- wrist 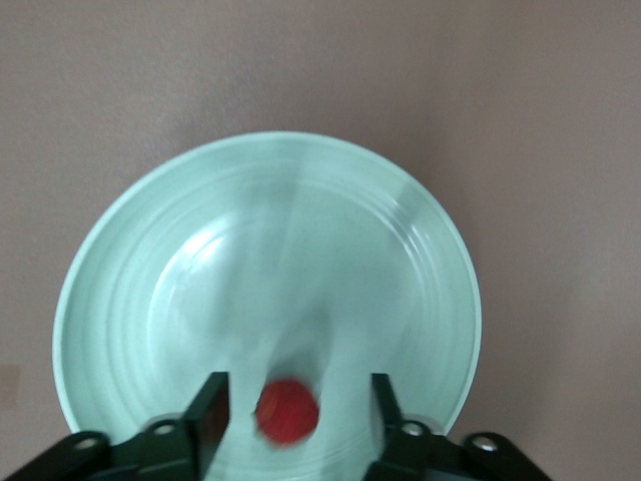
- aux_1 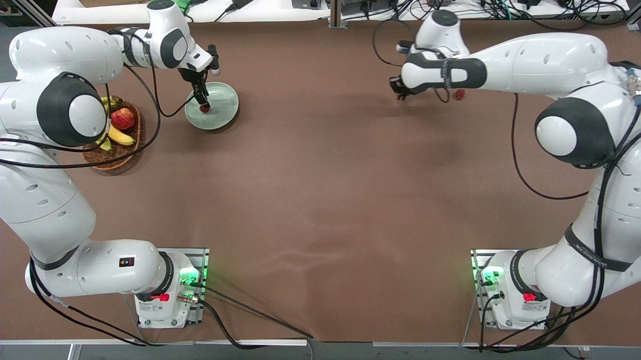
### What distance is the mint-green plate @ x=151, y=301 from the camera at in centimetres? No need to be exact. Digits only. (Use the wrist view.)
18

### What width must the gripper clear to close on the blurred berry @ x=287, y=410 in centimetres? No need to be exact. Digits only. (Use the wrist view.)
3

